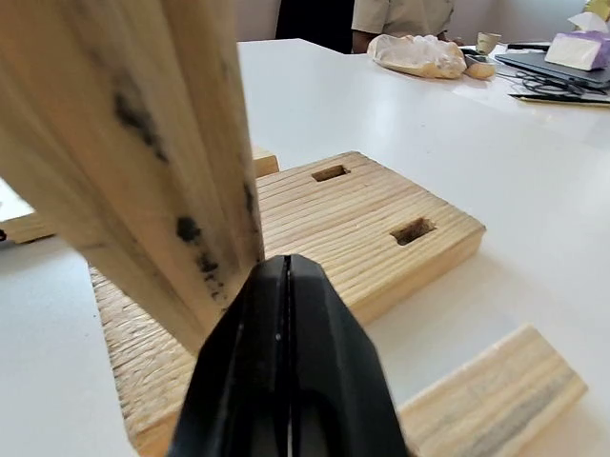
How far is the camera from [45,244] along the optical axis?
200mm

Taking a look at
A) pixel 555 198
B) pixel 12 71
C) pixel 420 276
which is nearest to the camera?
pixel 12 71

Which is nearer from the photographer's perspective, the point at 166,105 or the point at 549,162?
the point at 166,105

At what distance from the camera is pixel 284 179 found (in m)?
0.22

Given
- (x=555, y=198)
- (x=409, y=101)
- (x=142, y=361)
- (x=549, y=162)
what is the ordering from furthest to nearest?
(x=409, y=101) → (x=549, y=162) → (x=555, y=198) → (x=142, y=361)

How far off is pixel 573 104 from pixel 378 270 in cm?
60.2

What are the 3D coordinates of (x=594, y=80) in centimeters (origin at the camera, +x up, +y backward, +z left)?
(32.6, -55.6, -58.6)

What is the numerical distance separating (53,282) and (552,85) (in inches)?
31.88

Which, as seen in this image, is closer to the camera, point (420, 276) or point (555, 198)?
point (420, 276)

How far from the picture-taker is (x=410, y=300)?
0.17 m

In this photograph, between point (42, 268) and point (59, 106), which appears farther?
point (42, 268)

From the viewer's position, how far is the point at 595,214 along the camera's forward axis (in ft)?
0.81

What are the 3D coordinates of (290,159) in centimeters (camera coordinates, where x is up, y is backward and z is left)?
(8.8, -29.4, 0.7)

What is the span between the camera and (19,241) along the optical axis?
194 millimetres

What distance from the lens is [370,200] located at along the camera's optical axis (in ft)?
0.68

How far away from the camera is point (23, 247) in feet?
0.64

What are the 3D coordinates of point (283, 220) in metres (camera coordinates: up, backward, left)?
(0.017, -0.187, 0.009)

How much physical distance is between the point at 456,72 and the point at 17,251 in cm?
69.3

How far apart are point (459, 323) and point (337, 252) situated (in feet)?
0.26

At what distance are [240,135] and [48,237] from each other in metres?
0.22

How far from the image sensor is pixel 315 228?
0.18 m

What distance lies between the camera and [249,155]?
7.0cm

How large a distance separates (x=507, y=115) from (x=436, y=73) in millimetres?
190
